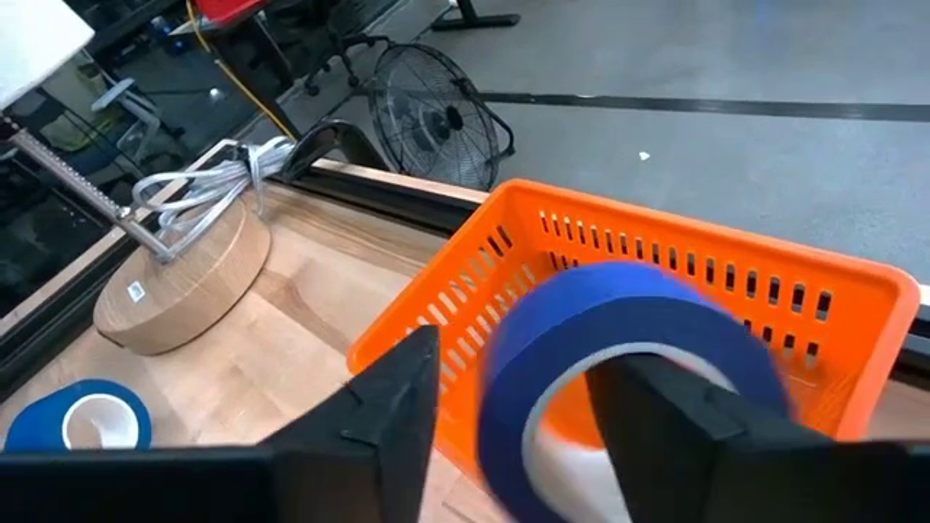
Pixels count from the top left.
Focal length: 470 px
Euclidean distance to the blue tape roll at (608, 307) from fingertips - 1.2 in
